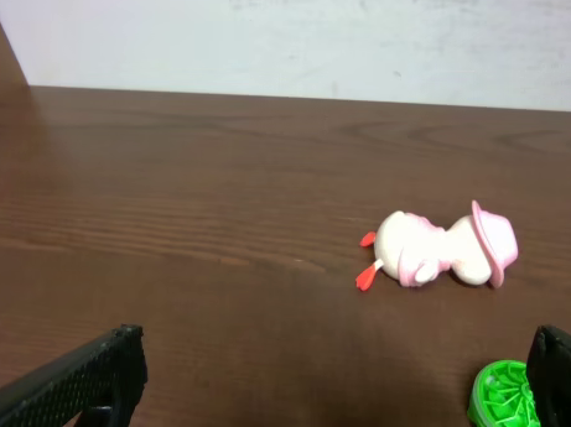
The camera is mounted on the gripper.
To reach the green round toy seen at x=503, y=401, the hand has to go right.
To reach the pink duck toy seen at x=420, y=249, the hand has to go right.
The remaining forward travel before the fingers are even with the pink duck toy seen at x=420, y=249 is 18.3 centimeters.
